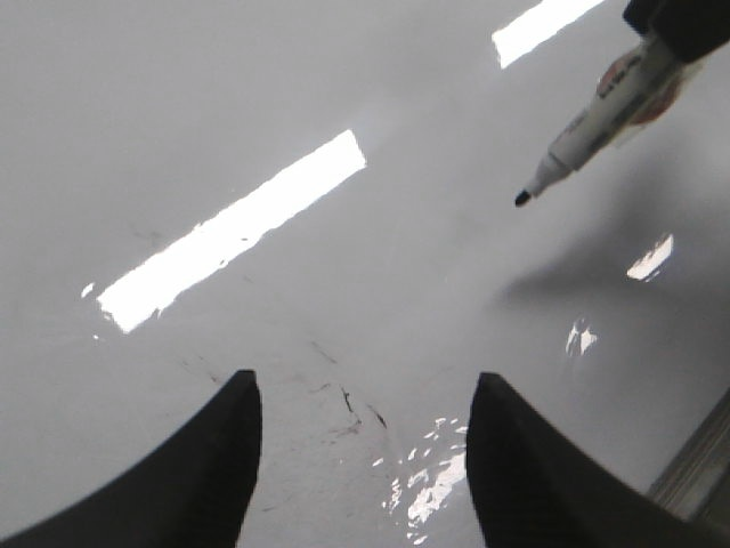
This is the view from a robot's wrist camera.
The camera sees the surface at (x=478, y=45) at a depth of 13 inches.
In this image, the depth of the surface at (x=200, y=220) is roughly 10 inches.
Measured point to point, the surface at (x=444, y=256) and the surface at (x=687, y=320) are 5 inches apart.
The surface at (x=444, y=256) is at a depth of 10 inches.
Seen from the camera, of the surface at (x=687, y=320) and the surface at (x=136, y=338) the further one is the surface at (x=687, y=320).
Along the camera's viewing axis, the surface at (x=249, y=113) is 11 inches out.
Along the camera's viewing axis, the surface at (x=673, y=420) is 10 inches out.
